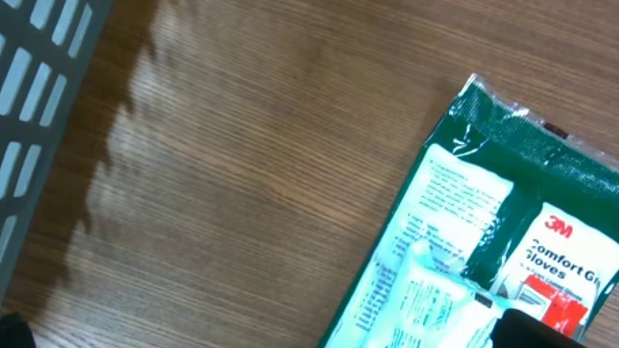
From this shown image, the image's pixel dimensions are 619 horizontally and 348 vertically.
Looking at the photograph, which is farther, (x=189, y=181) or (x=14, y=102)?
(x=189, y=181)

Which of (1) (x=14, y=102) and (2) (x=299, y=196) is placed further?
(2) (x=299, y=196)

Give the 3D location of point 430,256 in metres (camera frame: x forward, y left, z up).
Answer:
(0.252, -0.066, -0.046)

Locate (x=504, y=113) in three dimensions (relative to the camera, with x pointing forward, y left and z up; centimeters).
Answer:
(27.4, -11.4, 3.6)

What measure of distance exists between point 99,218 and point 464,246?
215mm

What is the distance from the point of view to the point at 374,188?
272mm

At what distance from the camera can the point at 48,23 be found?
0.560 feet

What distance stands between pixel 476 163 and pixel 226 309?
170mm

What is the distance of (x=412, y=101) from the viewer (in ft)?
0.907

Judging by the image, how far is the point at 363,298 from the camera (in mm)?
257

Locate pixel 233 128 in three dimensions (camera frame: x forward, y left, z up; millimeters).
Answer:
(264, 46, 27)

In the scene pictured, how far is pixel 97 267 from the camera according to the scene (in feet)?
0.826

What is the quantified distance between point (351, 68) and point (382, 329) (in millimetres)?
152

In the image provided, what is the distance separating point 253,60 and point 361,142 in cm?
8.2

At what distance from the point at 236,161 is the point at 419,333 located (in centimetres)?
13.9

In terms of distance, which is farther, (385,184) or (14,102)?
(385,184)

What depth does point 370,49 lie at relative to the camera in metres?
0.275

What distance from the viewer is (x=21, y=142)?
18.4 centimetres

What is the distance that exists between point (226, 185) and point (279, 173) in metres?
0.033

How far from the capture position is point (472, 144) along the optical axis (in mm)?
269

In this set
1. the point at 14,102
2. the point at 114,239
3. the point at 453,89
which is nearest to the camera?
the point at 14,102

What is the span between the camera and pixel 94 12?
222 mm

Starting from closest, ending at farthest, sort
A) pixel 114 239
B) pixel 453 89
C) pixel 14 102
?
1. pixel 14 102
2. pixel 114 239
3. pixel 453 89
